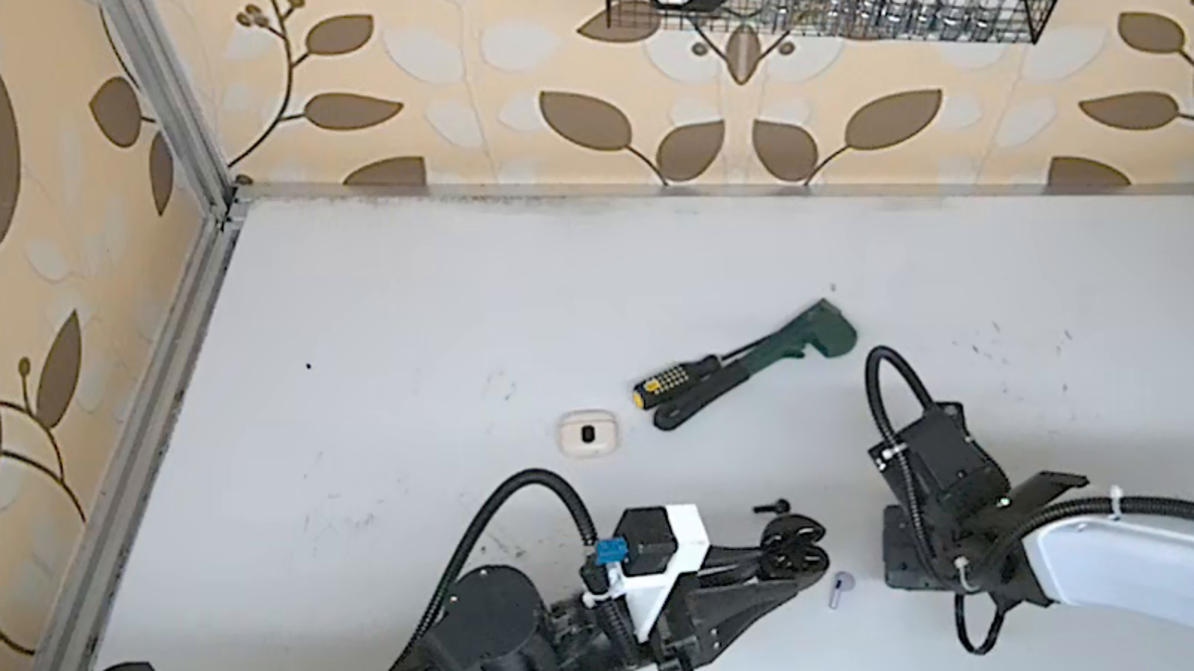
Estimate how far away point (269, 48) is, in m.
1.116
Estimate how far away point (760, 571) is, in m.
0.707
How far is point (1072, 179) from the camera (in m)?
1.252
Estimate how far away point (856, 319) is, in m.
1.111
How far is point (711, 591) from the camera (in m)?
0.736
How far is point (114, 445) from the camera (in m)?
1.077
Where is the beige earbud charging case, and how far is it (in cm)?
(580, 434), 100.4 cm
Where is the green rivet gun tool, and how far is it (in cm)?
(676, 392), 104.1 cm
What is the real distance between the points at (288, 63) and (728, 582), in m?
0.737
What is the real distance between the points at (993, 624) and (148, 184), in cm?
92.6
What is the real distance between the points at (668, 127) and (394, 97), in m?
0.295
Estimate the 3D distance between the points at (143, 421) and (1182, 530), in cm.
95.0
